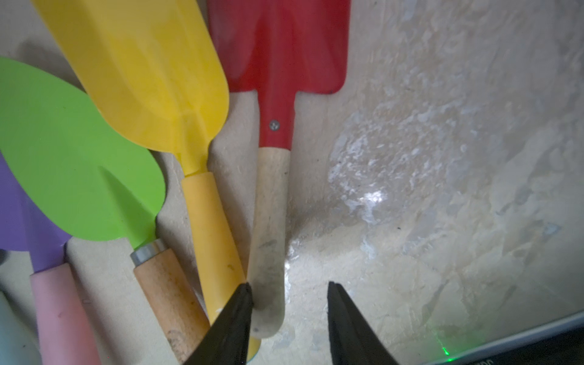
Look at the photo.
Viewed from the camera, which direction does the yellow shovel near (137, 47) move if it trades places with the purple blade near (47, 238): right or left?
left
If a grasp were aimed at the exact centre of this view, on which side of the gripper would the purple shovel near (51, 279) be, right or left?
left
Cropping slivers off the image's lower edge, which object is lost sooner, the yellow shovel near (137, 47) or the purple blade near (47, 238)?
the purple blade
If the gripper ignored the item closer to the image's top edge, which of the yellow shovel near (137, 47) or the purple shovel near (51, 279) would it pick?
the purple shovel
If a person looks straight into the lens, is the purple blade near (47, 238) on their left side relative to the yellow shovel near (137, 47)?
no
